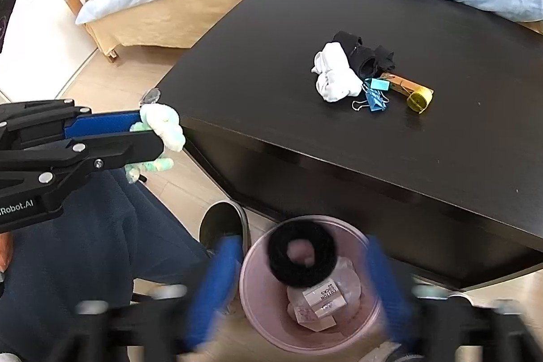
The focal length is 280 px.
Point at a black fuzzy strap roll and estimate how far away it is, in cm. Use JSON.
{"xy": [321, 243], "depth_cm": 42.0}
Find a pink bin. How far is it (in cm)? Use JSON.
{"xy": [264, 295], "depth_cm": 44.0}
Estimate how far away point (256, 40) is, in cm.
37.5
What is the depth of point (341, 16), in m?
0.37
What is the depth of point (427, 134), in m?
0.25
